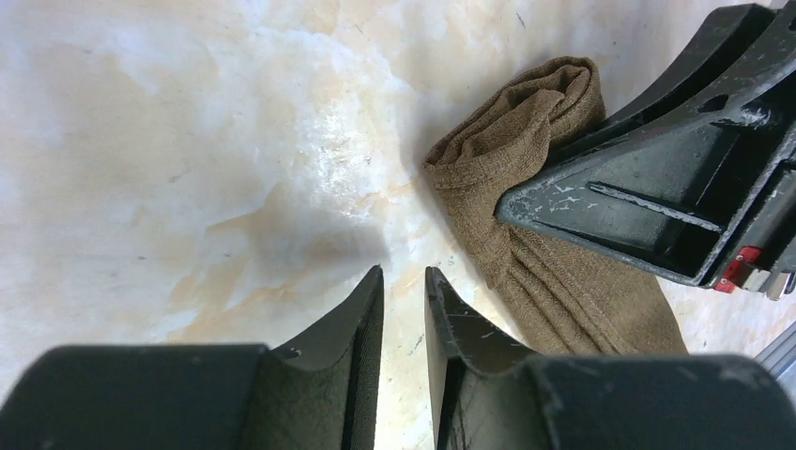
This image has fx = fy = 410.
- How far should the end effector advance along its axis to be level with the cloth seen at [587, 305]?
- 2.2 centimeters
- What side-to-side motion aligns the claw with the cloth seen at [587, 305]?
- 9.5 centimeters right
